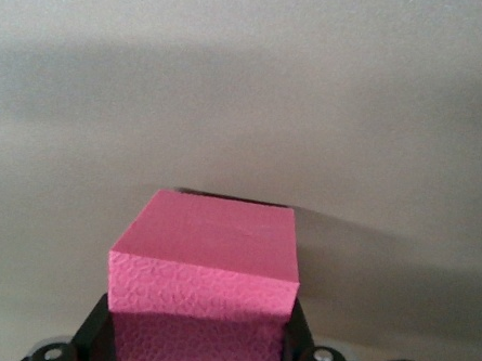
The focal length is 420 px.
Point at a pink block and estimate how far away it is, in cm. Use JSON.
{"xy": [203, 283], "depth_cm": 13.1}
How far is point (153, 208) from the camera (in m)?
0.16
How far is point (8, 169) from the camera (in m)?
0.20
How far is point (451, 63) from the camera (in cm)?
15.1
